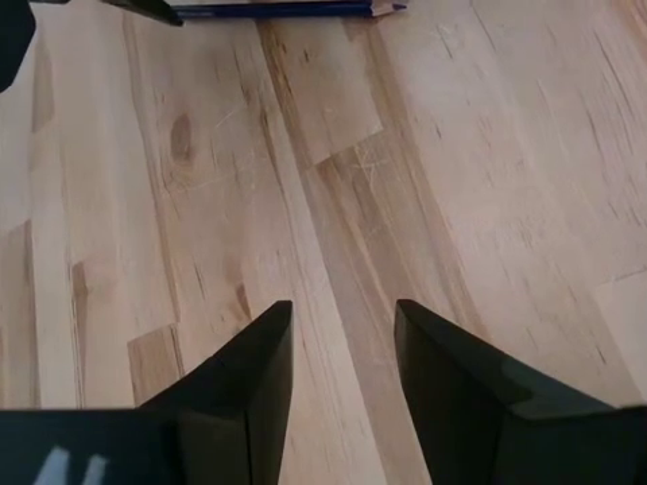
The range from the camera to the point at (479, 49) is 17.5 cm.
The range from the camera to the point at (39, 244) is 30.4 cm.
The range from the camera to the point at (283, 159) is 21.2 cm.
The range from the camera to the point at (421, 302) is 16.9 cm.
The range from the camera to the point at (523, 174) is 16.0 cm.
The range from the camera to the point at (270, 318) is 9.1 cm.
